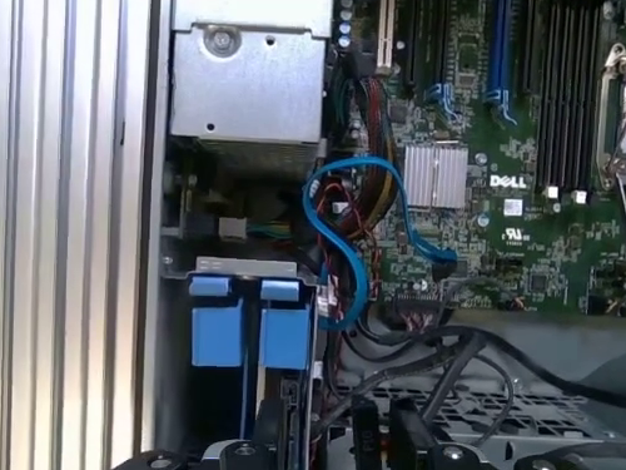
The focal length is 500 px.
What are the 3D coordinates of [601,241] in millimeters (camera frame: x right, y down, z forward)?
(209, 5, 365)

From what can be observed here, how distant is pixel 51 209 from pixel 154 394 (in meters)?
0.216

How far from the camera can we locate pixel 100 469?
351 mm

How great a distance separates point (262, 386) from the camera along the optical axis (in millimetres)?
221

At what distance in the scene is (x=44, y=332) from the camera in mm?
355

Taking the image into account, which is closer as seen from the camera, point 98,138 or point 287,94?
point 287,94

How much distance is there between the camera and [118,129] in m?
0.364

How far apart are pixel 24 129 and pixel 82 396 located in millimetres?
201

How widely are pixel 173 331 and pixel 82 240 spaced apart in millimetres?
169

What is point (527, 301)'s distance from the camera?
362 mm

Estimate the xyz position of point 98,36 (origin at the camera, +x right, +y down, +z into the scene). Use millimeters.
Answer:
(-157, -145, 364)

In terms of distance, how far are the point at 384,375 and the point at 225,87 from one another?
23.2 cm

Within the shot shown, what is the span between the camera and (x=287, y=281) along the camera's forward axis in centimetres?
21.7

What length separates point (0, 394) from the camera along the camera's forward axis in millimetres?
351

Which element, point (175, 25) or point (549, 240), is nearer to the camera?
point (175, 25)

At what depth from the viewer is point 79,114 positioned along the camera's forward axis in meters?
0.362

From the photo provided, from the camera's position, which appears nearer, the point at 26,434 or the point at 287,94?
the point at 287,94
